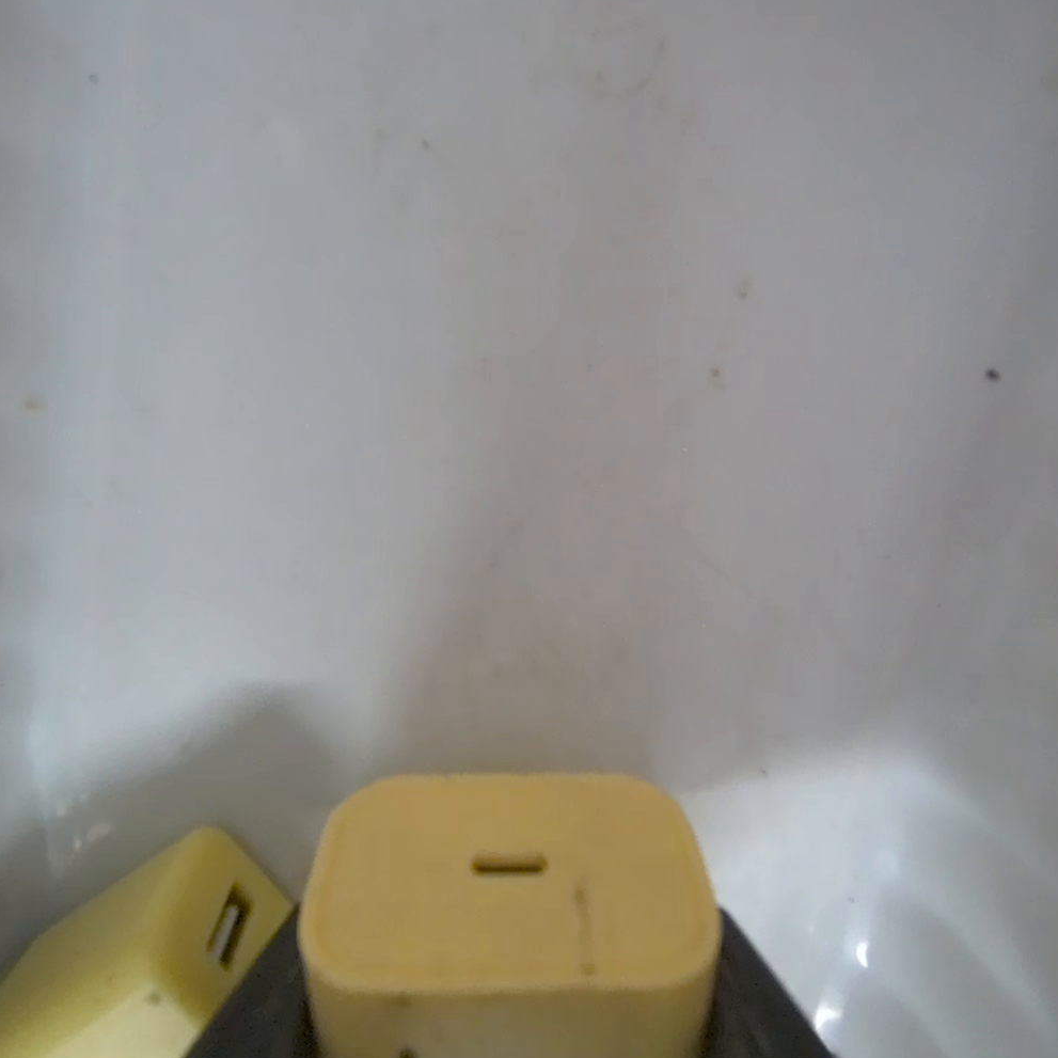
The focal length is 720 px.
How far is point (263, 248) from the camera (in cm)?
9.0
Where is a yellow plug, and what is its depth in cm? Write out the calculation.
Position in the image: (508, 915)
Edge pixels: (305, 966), (714, 966)
Apparent size = 714 - 305 = 409 px
Real size ≈ 3.9 cm
Distance = focal length · real size / apparent size = 720 · 3.9 / 409 = 6.9 cm
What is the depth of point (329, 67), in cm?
8.6
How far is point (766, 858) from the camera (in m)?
0.115
